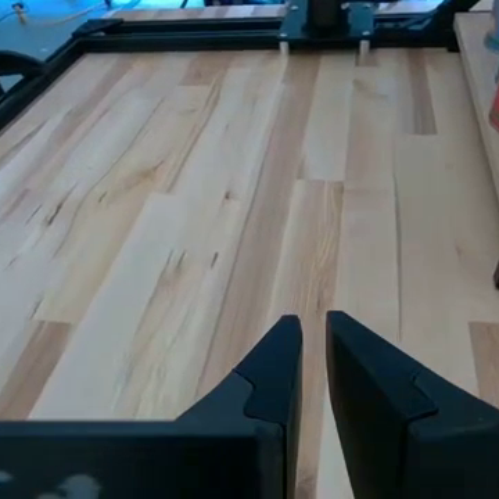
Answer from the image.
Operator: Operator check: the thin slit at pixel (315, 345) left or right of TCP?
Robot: right
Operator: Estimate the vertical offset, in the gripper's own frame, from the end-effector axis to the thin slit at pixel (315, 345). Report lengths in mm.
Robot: 97 millimeters down
